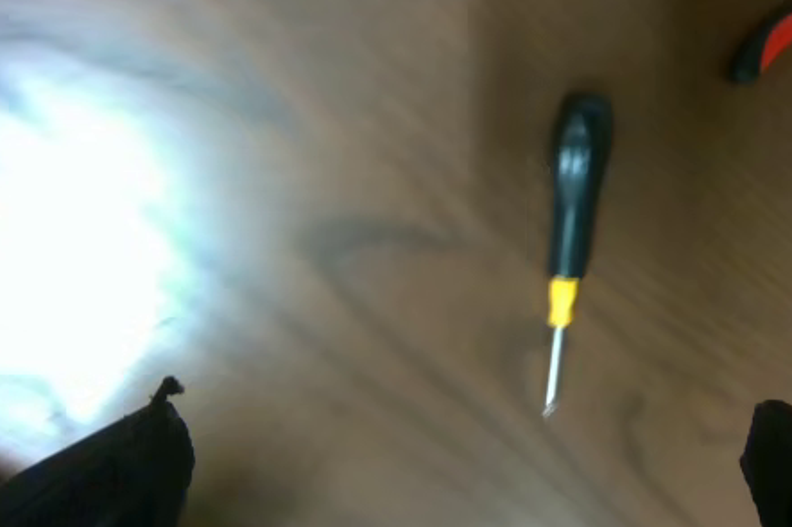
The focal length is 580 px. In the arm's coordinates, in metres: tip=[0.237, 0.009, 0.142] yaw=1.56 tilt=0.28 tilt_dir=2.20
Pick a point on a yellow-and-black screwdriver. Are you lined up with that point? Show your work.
Yellow-and-black screwdriver: pixel (581, 151)
Spot straight below the gripper: (381, 226)
Gap right in the picture ≈ 0.078 m
Gap up in the picture ≈ 0.031 m
Picture right, in the arm's axes = (cos(yaw), sin(yaw)) = (cos(1.56), sin(1.56)) = (0.011, 1.000)
Picture up, in the arm's axes = (-sin(yaw), cos(yaw)) = (-1.000, 0.011)
Move = gap right × picture right + gap up × picture up = 0.078 × (0.011, 1.000) + 0.031 × (-1.000, 0.011) = (-0.030, 0.078) m
New position = tip + move = (0.237, 0.009) + (-0.030, 0.078) = (0.207, 0.087) m
Distance to move = √((-0.030)² + 0.078²) = 0.084 m
Lined up (within 0.02 m)? 0.084 ≥ 0.02, so no
